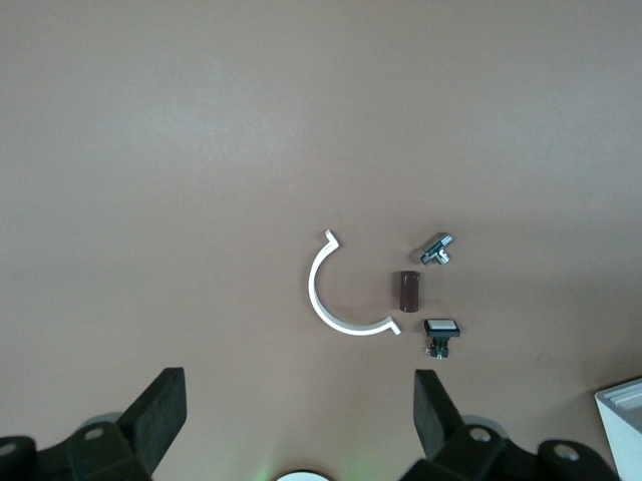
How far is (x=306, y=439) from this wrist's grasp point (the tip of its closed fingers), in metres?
0.598

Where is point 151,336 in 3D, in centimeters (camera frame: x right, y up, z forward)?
(-29.5, -15.7, 66.3)

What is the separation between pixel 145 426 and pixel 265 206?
510 mm

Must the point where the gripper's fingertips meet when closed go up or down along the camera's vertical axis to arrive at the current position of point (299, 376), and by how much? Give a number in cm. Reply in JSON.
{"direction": "down", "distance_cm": 16.4}

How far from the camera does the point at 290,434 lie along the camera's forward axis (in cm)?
68.9

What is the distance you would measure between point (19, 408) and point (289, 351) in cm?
50.7

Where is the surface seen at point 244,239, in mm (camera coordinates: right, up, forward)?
(-128, 8, 625)

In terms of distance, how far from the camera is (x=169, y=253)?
634 millimetres

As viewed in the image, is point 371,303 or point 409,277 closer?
point 409,277

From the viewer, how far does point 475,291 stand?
0.627 meters

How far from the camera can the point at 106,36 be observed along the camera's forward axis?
1.883ft

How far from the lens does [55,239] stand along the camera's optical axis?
636 millimetres

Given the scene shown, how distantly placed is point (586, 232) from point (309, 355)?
484mm

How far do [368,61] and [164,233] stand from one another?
1.362 feet

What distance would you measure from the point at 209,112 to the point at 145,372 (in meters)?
0.455

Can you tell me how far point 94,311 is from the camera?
65.8 centimetres

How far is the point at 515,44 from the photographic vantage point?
0.556m

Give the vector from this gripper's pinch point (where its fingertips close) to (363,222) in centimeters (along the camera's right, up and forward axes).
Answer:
(7.2, 9.7, 44.8)

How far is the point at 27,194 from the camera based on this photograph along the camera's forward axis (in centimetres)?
62.3

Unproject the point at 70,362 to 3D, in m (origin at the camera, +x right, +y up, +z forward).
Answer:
(-0.446, -0.207, 0.678)

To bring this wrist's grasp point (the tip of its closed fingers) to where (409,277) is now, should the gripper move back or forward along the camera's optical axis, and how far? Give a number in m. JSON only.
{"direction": "forward", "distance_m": 0.434}

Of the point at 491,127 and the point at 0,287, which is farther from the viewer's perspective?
the point at 0,287

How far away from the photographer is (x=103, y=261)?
0.641m

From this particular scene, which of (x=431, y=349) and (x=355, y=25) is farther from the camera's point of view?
(x=431, y=349)

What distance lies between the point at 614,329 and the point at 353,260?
0.443 meters
